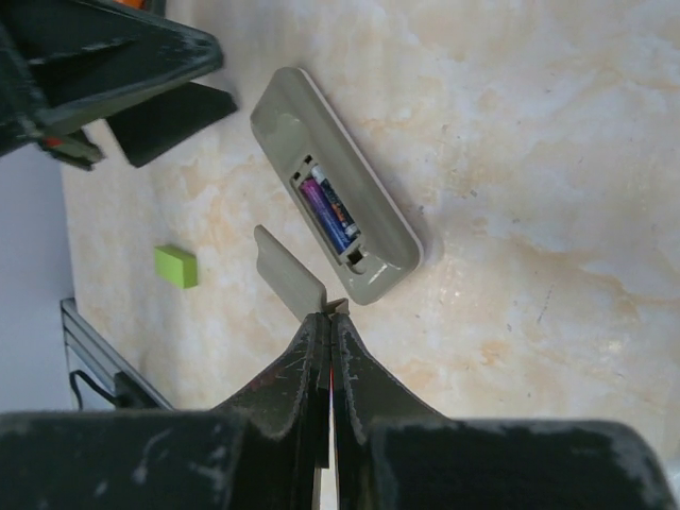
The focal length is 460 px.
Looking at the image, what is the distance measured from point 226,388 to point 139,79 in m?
0.263

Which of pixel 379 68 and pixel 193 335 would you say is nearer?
pixel 379 68

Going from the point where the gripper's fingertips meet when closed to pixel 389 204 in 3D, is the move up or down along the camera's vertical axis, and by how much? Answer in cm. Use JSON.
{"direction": "up", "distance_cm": 4.6}

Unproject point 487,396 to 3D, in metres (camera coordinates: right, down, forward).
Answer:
(0.069, 0.066, 0.214)

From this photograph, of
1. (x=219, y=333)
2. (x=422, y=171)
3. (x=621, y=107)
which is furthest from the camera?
(x=219, y=333)

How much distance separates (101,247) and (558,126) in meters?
0.506

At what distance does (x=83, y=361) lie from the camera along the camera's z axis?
64.8 cm

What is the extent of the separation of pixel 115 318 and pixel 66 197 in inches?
6.88

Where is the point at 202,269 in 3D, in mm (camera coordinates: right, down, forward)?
(-113, 12, 378)

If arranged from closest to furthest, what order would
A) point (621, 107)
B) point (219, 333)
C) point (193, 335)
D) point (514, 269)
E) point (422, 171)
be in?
point (621, 107) < point (514, 269) < point (422, 171) < point (219, 333) < point (193, 335)

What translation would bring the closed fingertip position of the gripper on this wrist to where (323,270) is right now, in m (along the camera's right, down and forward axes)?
(-0.007, -0.012, 0.128)

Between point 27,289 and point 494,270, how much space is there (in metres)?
0.679

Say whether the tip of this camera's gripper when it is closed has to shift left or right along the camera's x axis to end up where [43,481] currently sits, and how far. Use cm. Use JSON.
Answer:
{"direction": "left", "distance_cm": 1.7}

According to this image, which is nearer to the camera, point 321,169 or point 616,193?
point 616,193

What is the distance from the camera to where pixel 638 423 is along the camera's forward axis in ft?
0.560

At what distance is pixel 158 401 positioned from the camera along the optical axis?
0.492m

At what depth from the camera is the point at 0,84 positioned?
18.3 cm

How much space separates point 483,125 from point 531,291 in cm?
7.2

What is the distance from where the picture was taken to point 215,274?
1.199 ft

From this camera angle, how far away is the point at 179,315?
1.387ft

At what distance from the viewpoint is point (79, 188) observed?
54.6 cm

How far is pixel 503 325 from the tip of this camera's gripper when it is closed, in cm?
9.3

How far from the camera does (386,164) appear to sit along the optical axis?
0.231 metres

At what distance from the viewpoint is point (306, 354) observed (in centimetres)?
10.3

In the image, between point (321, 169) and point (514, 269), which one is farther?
point (321, 169)

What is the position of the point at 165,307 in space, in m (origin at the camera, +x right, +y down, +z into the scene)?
(-0.168, 0.051, 0.441)

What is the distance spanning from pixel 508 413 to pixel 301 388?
0.156 meters
